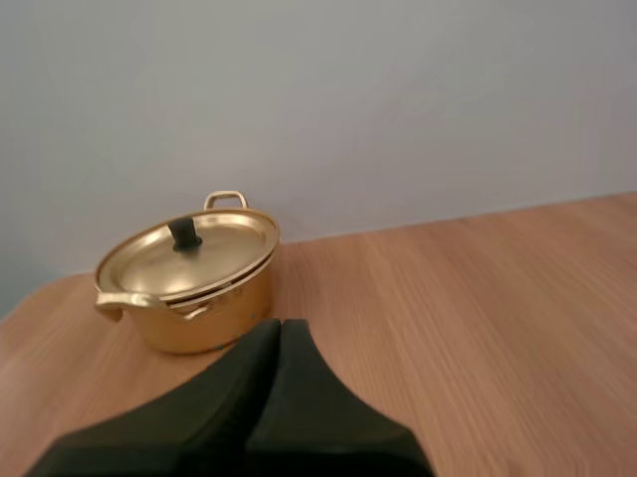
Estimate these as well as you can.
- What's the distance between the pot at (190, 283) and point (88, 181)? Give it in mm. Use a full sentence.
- Measured point to point, the pot at (190, 283) and point (88, 181) are 254 millimetres apart.
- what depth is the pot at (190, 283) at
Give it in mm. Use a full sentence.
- From where the picture was taken, the pot at (190, 283) is about 305 millimetres away.
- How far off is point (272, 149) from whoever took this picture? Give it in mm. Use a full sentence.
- Point (272, 149) is at a depth of 454 millimetres.
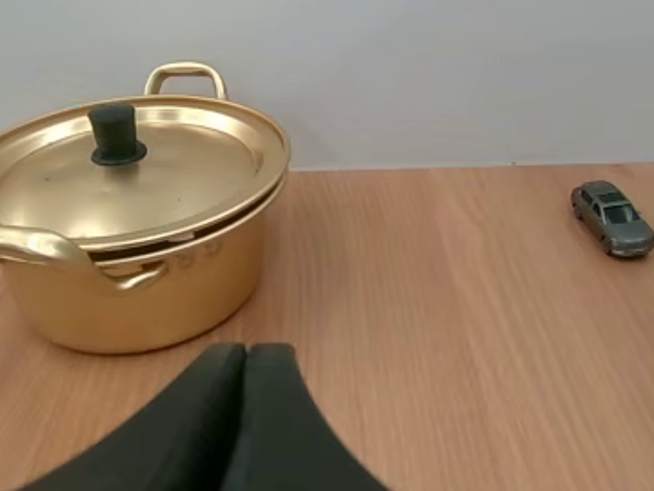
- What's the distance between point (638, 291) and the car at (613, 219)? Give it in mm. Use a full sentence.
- Measured point to point, point (638, 291) and the car at (613, 219) are 52 millimetres apart.
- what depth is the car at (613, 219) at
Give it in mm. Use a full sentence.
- From where the picture was taken, the car at (613, 219) is about 408 millimetres away.
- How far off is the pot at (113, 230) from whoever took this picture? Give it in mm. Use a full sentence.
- The pot at (113, 230) is at a depth of 303 millimetres.
